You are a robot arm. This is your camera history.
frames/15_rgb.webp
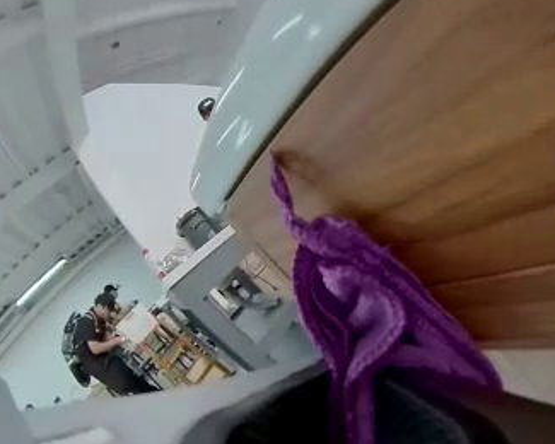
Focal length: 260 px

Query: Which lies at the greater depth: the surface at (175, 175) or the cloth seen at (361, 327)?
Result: The surface at (175, 175)
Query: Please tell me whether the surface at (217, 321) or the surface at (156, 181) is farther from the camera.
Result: The surface at (156, 181)
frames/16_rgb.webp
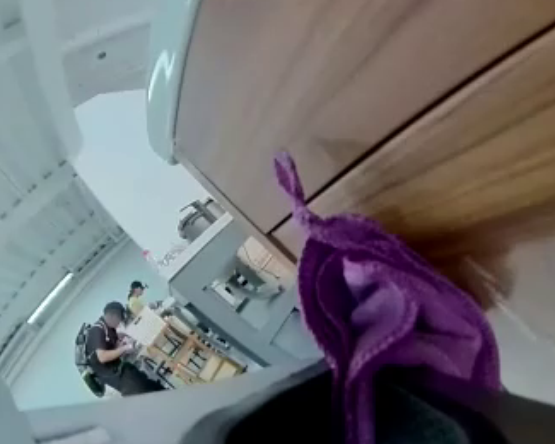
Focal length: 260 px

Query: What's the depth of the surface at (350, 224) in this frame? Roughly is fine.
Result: Approx. 0.11 metres
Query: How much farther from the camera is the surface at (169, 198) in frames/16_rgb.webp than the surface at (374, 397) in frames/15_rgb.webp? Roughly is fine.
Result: 3.14 metres
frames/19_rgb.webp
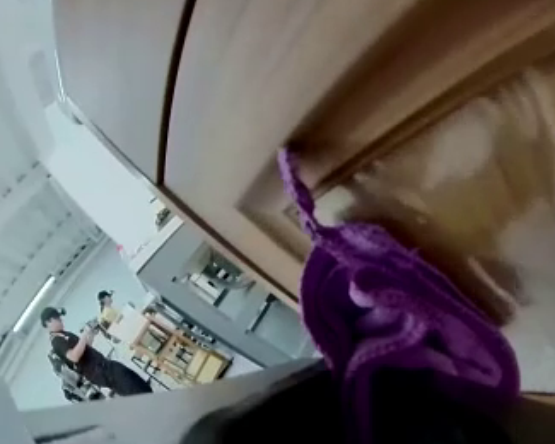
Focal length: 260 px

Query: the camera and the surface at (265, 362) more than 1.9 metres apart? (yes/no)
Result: No
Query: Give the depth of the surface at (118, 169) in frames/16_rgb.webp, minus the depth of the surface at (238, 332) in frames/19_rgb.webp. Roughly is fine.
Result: 2.20 metres
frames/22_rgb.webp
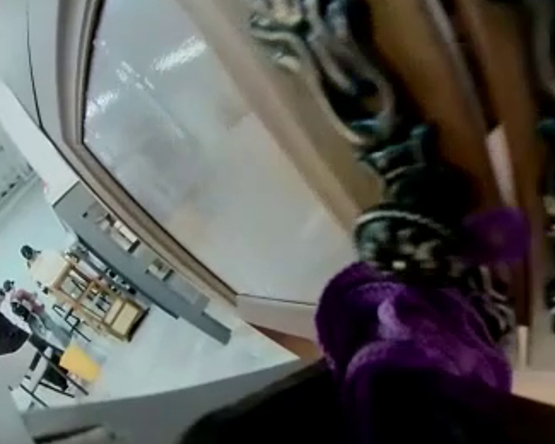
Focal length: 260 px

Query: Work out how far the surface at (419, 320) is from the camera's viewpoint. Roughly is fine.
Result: Approx. 0.09 metres
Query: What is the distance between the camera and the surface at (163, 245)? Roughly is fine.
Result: Approx. 0.27 metres
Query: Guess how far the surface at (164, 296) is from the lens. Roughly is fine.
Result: Approx. 0.92 metres
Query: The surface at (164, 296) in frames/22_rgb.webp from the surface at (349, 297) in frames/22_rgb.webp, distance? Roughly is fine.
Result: Approx. 0.96 metres
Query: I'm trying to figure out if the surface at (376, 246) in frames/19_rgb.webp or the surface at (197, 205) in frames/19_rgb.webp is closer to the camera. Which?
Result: The surface at (376, 246) in frames/19_rgb.webp
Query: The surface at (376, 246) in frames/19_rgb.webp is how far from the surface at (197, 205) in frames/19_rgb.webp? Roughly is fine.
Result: Approx. 0.10 metres
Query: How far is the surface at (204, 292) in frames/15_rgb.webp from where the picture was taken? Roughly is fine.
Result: Approx. 0.82 metres
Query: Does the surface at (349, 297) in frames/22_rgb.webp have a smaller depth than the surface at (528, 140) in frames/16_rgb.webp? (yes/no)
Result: No
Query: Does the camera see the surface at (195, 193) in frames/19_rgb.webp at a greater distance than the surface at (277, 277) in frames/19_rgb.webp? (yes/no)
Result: No
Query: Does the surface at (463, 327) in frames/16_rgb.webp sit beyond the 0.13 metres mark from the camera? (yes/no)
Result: No
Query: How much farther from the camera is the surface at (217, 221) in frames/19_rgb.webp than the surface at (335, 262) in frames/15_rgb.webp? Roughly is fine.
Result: 0.04 metres
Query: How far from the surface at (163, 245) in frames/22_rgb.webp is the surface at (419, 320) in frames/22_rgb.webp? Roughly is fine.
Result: Approx. 0.25 metres
